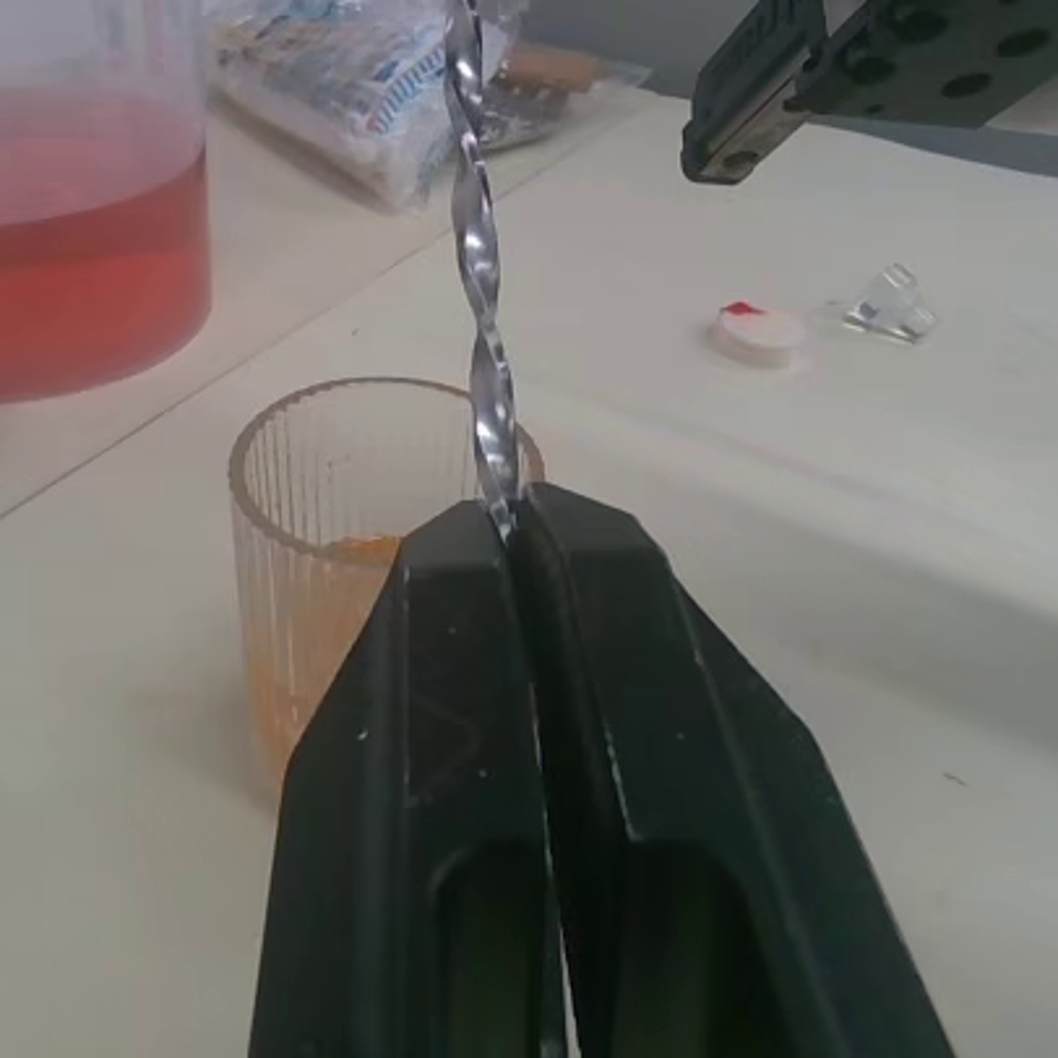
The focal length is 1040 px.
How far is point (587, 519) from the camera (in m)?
0.080
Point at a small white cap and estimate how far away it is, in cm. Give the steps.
Position in the image: (754, 334)
Endpoints: (715, 325), (803, 348)
Span in the image = √((803 − 715)² + (348 − 325)²) = 91 px
Real span ≈ 3.8 cm
Distance from the camera = focal length × real span ÷ span in the image = 1040 × 3.8 ÷ 91 = 43.4 cm
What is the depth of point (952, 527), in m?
0.351
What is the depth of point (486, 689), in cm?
6.4
